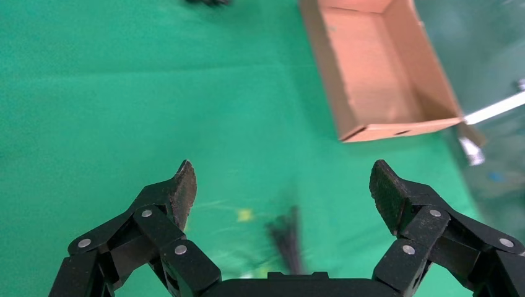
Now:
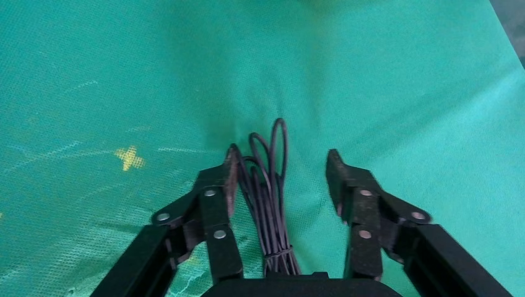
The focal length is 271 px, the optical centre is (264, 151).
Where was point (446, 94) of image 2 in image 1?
hidden
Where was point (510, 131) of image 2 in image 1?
hidden
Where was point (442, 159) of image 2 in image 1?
hidden
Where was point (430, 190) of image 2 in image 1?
hidden
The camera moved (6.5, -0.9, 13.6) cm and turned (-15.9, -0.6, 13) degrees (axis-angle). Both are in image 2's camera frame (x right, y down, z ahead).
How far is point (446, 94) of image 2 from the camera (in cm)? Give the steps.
Same point in image 1: hidden, so can't triangulate
Estimated depth ≈ 25.5 cm
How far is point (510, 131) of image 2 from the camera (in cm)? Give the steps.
Same point in image 1: hidden, so can't triangulate
Estimated depth ≈ 27.5 cm
